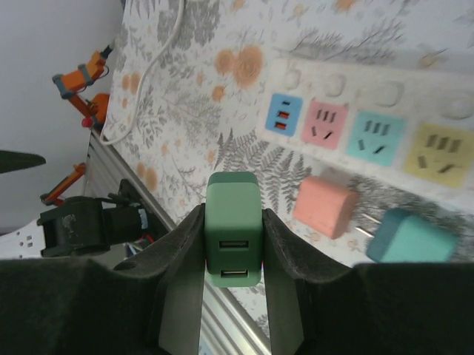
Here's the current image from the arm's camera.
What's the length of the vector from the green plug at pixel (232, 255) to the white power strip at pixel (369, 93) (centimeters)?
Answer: 15.9
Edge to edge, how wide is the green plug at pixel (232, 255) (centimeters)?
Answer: 2.2
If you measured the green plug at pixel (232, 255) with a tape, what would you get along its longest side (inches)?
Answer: 2.1
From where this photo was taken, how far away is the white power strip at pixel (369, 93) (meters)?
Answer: 0.208
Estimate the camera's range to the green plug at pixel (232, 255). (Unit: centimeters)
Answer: 12.2
